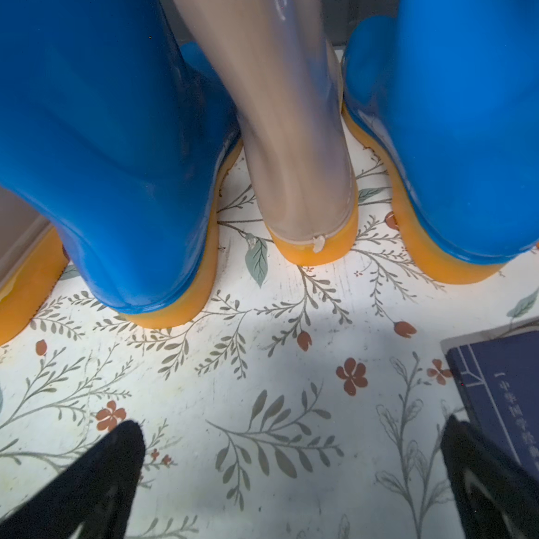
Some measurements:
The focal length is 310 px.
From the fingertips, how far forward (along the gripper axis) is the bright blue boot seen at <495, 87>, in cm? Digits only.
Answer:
7.4
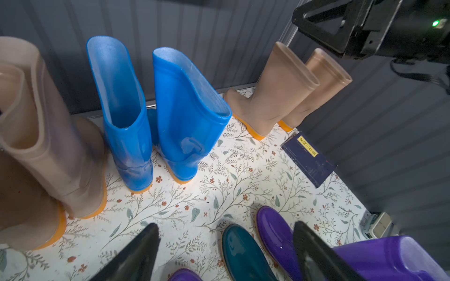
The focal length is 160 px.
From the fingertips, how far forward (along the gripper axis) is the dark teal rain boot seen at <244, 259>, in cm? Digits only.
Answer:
12.6
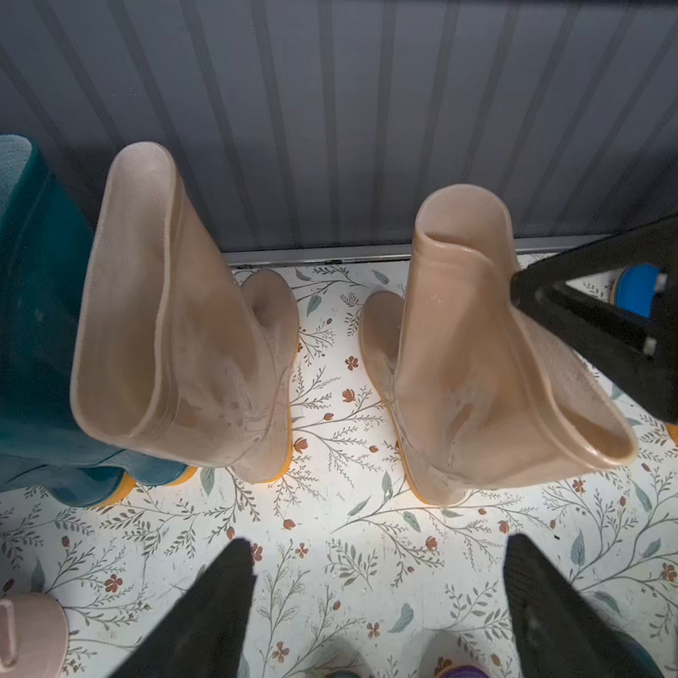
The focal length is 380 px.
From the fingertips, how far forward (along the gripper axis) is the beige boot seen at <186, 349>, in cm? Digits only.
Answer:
11.4
